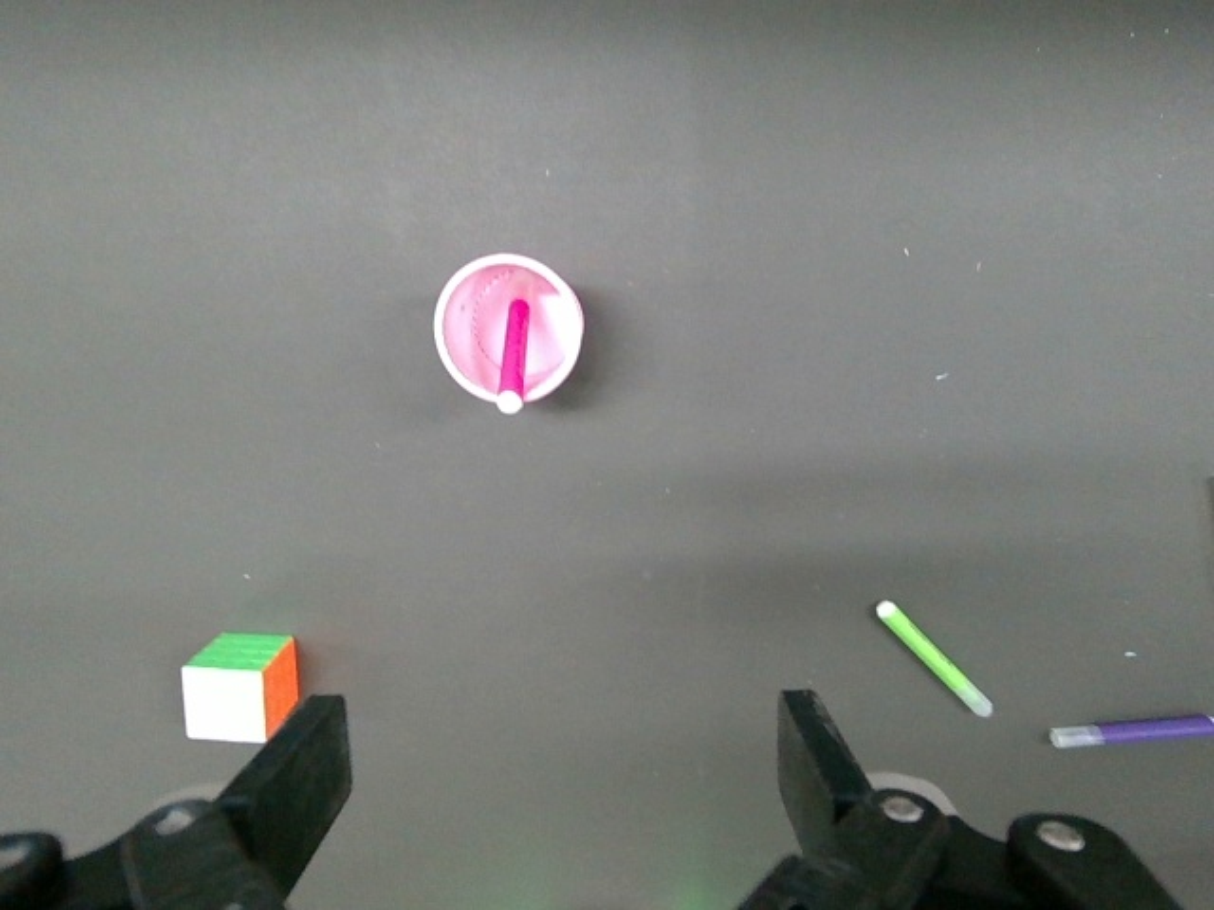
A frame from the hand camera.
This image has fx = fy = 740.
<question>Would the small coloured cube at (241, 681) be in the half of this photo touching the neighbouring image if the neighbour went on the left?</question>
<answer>yes</answer>
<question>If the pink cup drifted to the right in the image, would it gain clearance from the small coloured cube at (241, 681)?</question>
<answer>yes</answer>
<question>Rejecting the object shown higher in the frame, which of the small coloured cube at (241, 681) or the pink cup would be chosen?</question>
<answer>the small coloured cube</answer>
